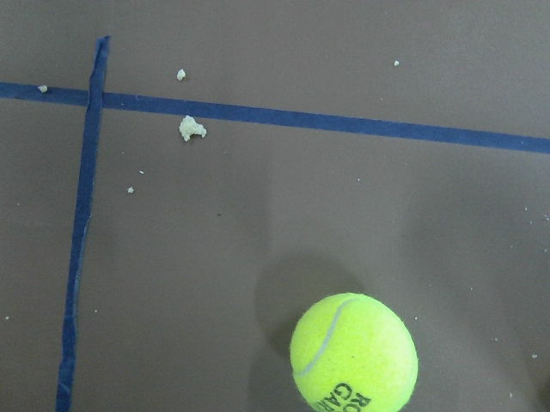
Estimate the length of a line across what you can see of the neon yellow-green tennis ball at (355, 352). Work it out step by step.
Actual span ≈ 6.3 cm
Opposite edges: (290, 352), (415, 352)
Span in the image = 415 − 290 = 125 px
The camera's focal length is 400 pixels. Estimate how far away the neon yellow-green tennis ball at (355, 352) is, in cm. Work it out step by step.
Depth = focal length × actual span / span in the image = 400 × 6.3 / 125 = 20.2 cm
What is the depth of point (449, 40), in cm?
25.4
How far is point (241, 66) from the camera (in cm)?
24.8
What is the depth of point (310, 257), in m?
0.249
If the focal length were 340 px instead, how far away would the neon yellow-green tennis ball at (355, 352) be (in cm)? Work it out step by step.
Depth = focal length × actual span / span in the image = 340 × 6.3 / 125 = 17.1 cm
